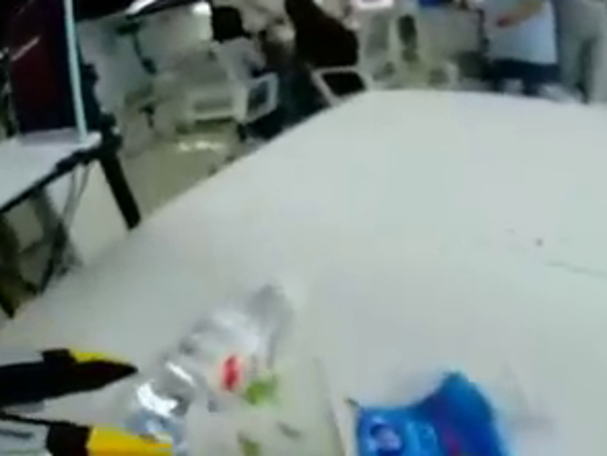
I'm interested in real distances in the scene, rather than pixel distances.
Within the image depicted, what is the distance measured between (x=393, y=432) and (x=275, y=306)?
0.141m

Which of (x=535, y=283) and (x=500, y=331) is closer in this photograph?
(x=500, y=331)

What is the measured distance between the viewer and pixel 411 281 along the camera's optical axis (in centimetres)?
38.1

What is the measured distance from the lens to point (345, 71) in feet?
8.485

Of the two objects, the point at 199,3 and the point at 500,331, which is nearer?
the point at 500,331

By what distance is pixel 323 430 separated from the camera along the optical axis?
18.6cm

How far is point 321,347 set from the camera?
330 millimetres

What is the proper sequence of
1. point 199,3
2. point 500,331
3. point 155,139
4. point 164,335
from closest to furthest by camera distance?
point 500,331, point 164,335, point 155,139, point 199,3

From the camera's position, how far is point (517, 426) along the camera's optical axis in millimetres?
230

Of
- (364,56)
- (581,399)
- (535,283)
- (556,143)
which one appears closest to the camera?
(581,399)

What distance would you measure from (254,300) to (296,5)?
107.60 inches

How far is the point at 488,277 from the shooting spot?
0.363m

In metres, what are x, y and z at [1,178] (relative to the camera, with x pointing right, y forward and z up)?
(-0.450, 0.542, 0.091)

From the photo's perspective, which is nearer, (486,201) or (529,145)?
(486,201)

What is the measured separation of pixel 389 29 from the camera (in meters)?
2.797

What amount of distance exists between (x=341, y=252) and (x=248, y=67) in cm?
278.6

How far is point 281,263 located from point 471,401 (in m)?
0.286

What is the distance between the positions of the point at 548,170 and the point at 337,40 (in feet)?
7.696

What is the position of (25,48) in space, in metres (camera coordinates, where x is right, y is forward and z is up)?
(-0.444, 0.568, 0.313)

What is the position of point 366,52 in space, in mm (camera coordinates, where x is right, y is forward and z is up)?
(393, 2576, 1111)

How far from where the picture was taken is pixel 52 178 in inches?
18.90

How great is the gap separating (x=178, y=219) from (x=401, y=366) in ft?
1.328

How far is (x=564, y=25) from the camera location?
1947 mm
